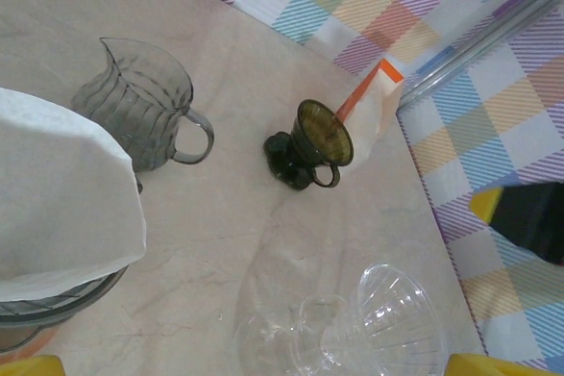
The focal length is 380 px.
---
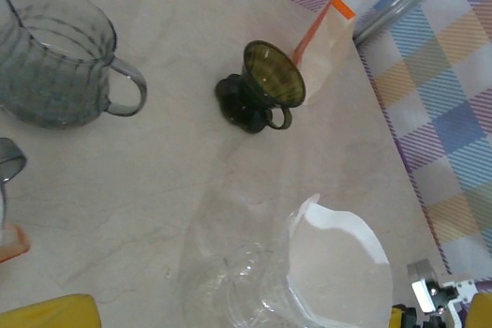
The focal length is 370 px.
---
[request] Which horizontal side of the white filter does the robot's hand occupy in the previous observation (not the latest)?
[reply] right
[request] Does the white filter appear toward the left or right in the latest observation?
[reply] right
